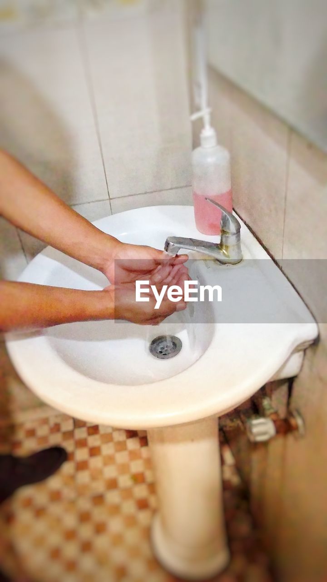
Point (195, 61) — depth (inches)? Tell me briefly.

Point (195, 61) is at a depth of 39.5 in.

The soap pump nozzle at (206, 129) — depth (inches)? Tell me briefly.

The soap pump nozzle at (206, 129) is at a depth of 41.2 in.

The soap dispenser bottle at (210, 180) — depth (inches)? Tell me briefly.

The soap dispenser bottle at (210, 180) is at a depth of 44.3 in.

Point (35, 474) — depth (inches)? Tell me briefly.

Point (35, 474) is at a depth of 33.5 in.

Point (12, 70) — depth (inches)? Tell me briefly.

Point (12, 70) is at a depth of 38.7 in.

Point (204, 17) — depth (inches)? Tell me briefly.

Point (204, 17) is at a depth of 37.3 in.

